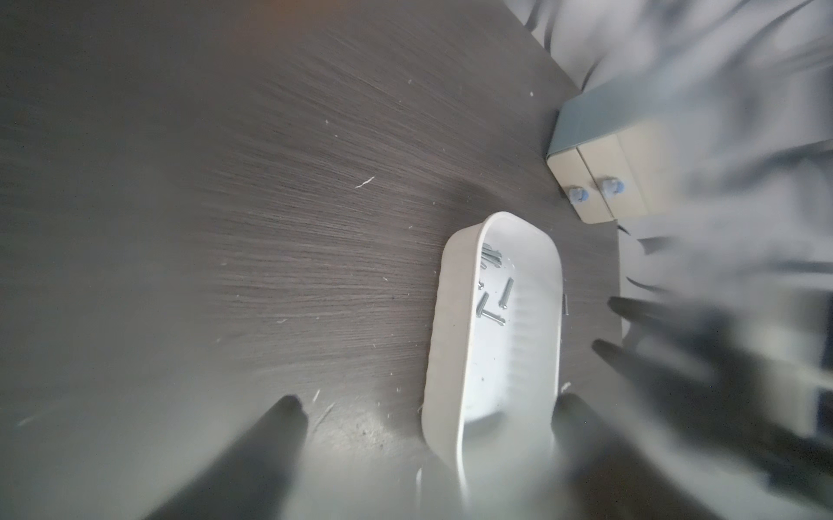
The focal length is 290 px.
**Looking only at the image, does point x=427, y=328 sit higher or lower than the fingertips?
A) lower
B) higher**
B

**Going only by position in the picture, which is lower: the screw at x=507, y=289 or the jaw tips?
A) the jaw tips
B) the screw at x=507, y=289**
A

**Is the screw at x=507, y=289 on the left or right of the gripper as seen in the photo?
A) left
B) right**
B

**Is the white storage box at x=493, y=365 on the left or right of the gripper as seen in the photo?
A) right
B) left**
A

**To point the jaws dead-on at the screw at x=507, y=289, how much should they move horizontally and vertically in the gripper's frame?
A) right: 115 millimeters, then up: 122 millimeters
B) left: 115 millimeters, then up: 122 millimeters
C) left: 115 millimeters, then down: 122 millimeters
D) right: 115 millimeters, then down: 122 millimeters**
D

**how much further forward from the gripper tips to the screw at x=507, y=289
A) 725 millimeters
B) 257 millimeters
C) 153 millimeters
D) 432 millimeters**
B

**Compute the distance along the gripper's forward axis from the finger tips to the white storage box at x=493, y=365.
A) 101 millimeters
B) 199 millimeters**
B

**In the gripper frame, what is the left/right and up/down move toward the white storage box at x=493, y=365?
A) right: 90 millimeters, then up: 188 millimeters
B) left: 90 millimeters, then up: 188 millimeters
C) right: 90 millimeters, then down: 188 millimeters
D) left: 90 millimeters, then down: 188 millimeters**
C

